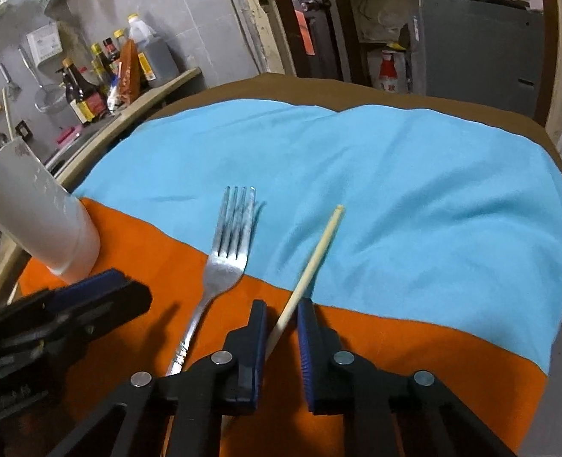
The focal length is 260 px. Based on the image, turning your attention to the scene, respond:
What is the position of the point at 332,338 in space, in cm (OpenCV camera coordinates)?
(2.0, 4.2, 9.4)

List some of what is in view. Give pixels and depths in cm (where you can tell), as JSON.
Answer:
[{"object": "orange cloth", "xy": [387, 353], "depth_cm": 9.7}, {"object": "white utensil holder", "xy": [46, 228]}, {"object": "fork", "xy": [230, 249], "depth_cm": 15.6}, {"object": "wooden chopstick", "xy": [315, 254], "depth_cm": 13.2}, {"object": "blue cloth", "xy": [408, 177], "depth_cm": 13.6}]

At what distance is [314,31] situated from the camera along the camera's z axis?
0.97m

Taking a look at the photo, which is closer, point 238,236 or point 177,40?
point 238,236

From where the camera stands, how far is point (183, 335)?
0.411ft

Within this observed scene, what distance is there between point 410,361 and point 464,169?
0.11 meters

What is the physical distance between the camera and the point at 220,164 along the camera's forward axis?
0.20 meters

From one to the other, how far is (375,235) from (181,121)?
242 mm

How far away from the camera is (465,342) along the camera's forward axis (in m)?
0.09

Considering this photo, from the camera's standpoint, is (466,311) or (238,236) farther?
(238,236)

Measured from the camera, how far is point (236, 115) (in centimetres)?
22.7

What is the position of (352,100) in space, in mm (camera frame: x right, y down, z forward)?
(64, -116, 211)

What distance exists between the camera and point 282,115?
0.679 feet

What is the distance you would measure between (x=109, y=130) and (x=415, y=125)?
615mm

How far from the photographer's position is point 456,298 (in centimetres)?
10.0

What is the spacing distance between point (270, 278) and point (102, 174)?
0.28 m

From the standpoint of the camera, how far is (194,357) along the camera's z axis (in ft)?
0.38

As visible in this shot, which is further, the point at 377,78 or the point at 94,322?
the point at 377,78
